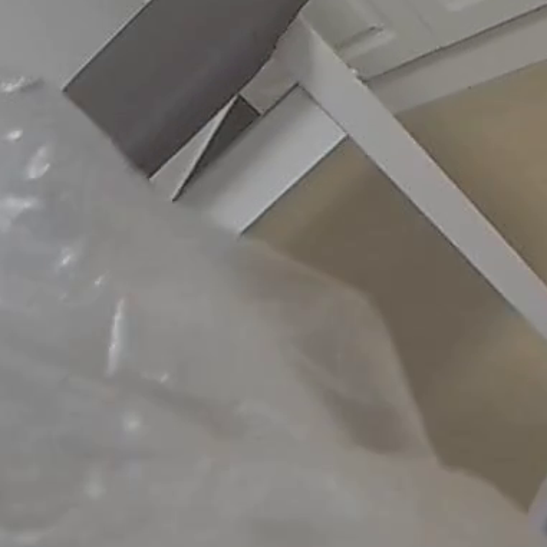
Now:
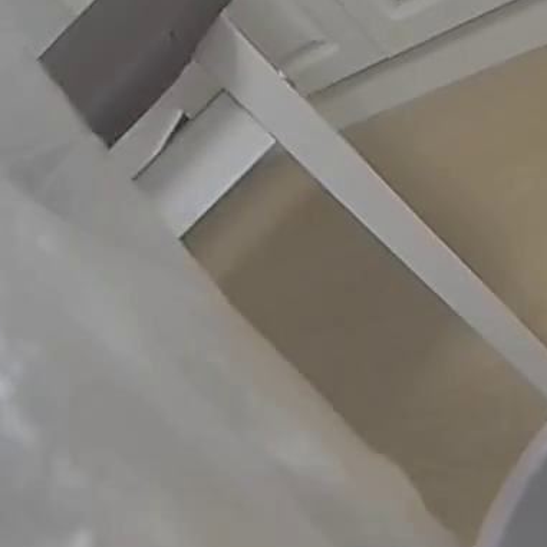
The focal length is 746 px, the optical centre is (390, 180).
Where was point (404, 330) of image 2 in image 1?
[454, 316]
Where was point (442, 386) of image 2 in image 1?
[490, 372]
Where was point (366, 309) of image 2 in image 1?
[418, 294]
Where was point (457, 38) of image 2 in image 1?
[514, 30]
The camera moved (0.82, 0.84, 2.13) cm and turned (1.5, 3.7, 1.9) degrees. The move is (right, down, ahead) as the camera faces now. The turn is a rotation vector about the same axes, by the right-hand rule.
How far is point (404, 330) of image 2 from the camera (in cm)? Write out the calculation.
In image 1: (454, 316)
Lens distortion: small
With the camera's turn undone = (454, 316) rotated by (-1.5, -3.7, -1.9) degrees = (411, 334)
Disparity in x = 411 - 404 = 7 px, too small to triangulate
Depth ≈ 78.0 cm
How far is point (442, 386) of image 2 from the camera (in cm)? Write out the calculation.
In image 1: (490, 372)
Lens distortion: small
With the camera's turn undone = (490, 372) rotated by (-1.5, -3.7, -1.9) degrees = (448, 389)
Disparity in x = 448 - 442 = 6 px, too small to triangulate
Depth ≈ 69.0 cm
